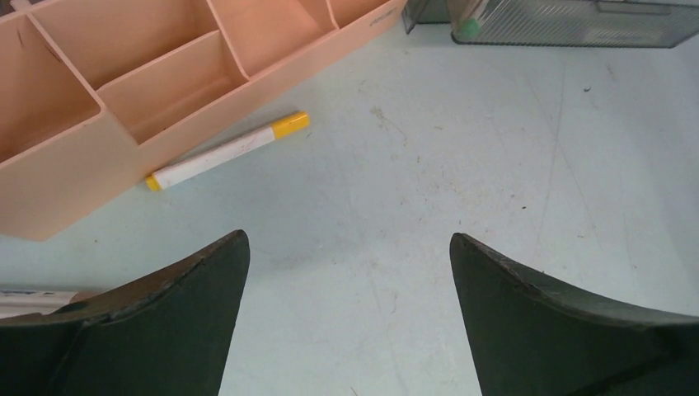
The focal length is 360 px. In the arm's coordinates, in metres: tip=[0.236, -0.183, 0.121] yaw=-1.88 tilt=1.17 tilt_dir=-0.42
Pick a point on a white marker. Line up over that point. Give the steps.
White marker: pixel (183, 171)
Spot straight below the gripper: (309, 265)
Gap right in the picture ≈ -0.091 m
Gap up in the picture ≈ 0.061 m
Picture right, in the arm's axes = (cos(yaw), sin(yaw)) = (cos(-1.88), sin(-1.88)) = (-0.304, -0.953)
Picture up, in the arm's axes = (-sin(yaw), cos(yaw)) = (0.953, -0.304)
Move = gap right × picture right + gap up × picture up = -0.091 × (-0.304, -0.953) + 0.061 × (0.953, -0.304) = (0.086, 0.068) m
New position = tip + move = (0.236, -0.183) + (0.086, 0.068) = (0.322, -0.115) m
Length of the move = √(0.086² + 0.068²) = 0.110 m
Already lined up (within 0.02 m)? 0.110 ≥ 0.02, so no
